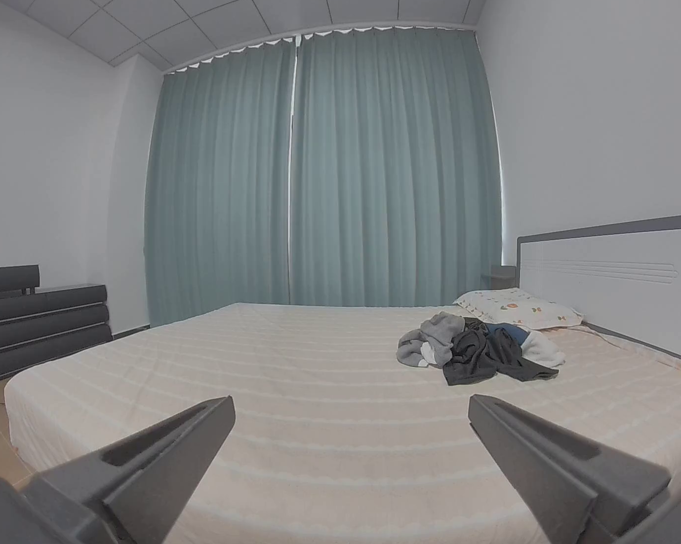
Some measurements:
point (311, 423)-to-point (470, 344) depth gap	0.24 m.
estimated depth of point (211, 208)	2.13 m.
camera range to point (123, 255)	2.03 m.
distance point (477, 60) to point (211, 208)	2.76 m.
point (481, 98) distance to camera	1.74 m.
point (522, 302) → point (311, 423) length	1.10 m.
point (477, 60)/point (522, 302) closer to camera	Point (522, 302).
